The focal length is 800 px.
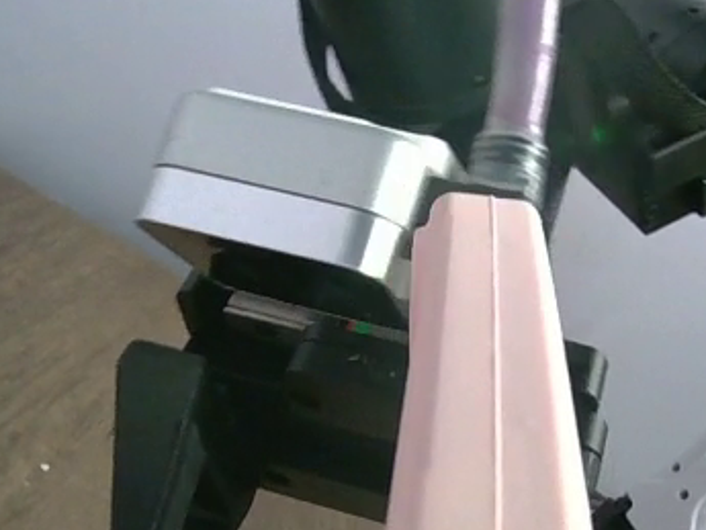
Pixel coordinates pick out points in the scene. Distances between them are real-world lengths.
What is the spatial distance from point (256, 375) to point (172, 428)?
0.03m

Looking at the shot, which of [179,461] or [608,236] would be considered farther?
[608,236]

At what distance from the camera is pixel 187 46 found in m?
0.74

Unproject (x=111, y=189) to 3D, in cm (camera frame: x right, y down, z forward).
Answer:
(-21.8, -6.7, 78.4)

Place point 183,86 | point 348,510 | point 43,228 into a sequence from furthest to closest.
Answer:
point 183,86 → point 43,228 → point 348,510

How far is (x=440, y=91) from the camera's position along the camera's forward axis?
20.3 cm

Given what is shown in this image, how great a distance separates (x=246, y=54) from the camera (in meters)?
0.73

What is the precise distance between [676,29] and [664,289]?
534 millimetres

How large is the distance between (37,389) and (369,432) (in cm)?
40.1

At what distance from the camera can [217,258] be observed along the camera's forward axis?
152mm

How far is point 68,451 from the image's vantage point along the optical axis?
0.49 m

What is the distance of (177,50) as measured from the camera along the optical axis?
74.0 centimetres

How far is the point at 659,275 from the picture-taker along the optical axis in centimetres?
72.5

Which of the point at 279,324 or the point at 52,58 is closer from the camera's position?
the point at 279,324

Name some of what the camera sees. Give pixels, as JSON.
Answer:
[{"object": "pink case", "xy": [490, 479]}]

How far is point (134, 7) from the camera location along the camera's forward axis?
73.6cm

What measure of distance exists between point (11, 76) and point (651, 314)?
0.62 m

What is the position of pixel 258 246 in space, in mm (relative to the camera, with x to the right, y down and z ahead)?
(-14, -3, 130)
